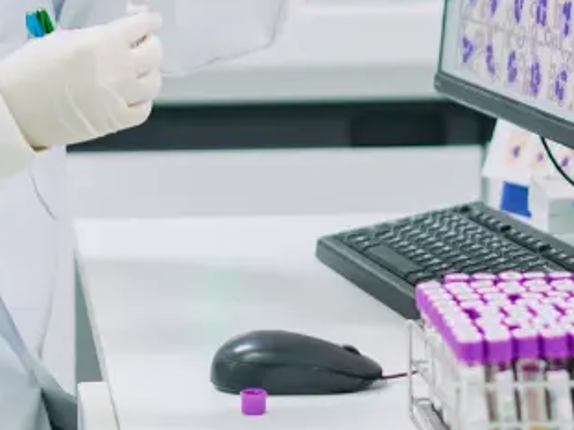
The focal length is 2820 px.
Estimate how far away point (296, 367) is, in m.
1.851
